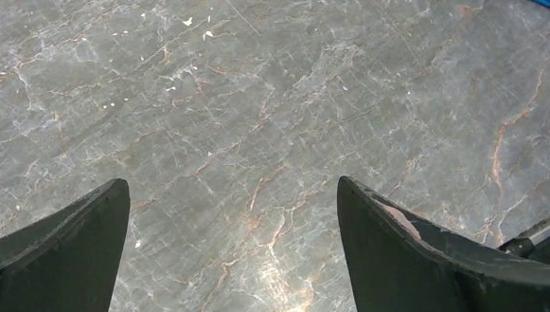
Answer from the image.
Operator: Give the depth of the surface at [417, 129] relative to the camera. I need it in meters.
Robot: 0.474 m.
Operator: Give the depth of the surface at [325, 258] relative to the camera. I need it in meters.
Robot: 0.408 m.
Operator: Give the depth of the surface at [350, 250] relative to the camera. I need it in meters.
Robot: 0.137 m.
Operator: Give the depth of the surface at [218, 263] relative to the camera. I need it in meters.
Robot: 0.376 m.
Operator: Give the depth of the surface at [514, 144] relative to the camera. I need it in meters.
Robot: 0.511 m.
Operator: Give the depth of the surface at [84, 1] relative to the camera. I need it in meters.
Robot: 0.385 m.
